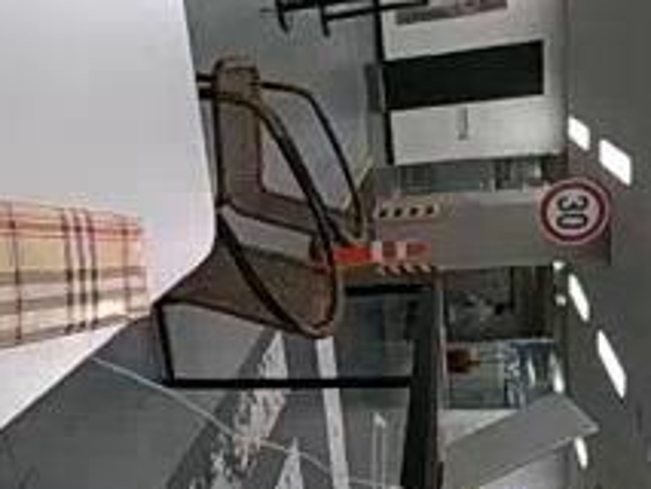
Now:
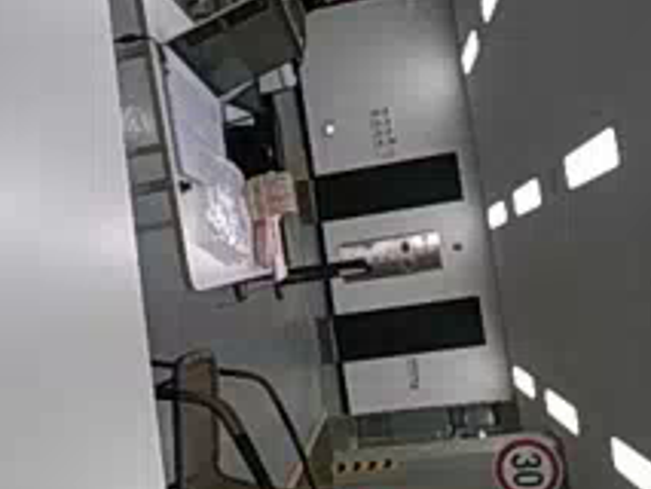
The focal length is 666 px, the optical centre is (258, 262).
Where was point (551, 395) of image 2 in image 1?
[605, 146]
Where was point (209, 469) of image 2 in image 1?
[253, 185]
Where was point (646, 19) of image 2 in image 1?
out of view
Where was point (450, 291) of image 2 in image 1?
[513, 35]
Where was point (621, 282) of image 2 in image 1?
out of view
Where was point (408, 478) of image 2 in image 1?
[449, 218]
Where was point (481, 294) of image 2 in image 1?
[546, 39]
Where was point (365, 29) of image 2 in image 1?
out of view
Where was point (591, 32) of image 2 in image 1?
out of view
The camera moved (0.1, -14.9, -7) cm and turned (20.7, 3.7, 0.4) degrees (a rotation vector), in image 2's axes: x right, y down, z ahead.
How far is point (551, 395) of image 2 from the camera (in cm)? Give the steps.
Match in image 1: (605, 146)
Lens distortion: small
Corrected for the turn = (605, 146) rotated by (-20.7, -3.7, -0.4) degrees = (553, 387)
Shift in y = 387 - 395 = -8 px, too small to triangulate
Depth by eye ≈ 756.1 cm
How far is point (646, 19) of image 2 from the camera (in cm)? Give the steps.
Match in image 1: out of view, so can't triangulate
Depth by eye ≈ 380.8 cm
